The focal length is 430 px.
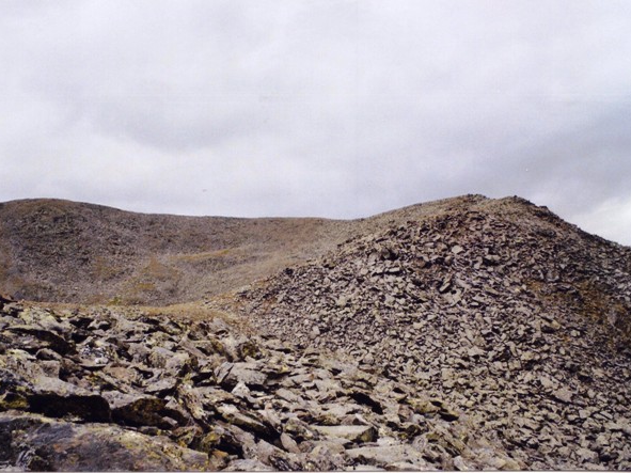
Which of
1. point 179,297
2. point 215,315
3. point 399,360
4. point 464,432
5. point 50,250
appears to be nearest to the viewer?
point 464,432

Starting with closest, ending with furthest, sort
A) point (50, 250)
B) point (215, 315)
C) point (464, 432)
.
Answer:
point (464, 432), point (215, 315), point (50, 250)

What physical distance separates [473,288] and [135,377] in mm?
15338

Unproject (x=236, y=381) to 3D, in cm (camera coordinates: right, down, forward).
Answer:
(-211, 388, 1155)

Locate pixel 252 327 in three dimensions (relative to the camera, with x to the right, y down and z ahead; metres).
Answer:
(-2.90, 4.19, 19.93)

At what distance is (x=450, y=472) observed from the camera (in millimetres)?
9032

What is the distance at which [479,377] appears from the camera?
51.6 feet

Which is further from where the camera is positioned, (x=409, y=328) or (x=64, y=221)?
(x=64, y=221)

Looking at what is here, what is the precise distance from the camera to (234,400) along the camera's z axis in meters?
9.71

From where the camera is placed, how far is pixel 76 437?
5987mm

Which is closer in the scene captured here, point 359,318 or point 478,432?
point 478,432

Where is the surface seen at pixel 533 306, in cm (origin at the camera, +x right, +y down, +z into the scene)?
(939, 305, 1869)

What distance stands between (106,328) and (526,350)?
591 inches

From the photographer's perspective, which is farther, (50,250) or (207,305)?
(50,250)

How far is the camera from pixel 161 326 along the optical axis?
15026mm

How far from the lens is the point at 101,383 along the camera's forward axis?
26.6ft

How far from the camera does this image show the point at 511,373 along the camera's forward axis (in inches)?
626

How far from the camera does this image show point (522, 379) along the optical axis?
15627mm

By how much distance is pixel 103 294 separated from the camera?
36.5 m

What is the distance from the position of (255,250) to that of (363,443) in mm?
38776

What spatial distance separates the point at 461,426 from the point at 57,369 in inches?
434

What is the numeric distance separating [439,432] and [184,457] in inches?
300

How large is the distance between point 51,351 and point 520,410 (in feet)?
45.4
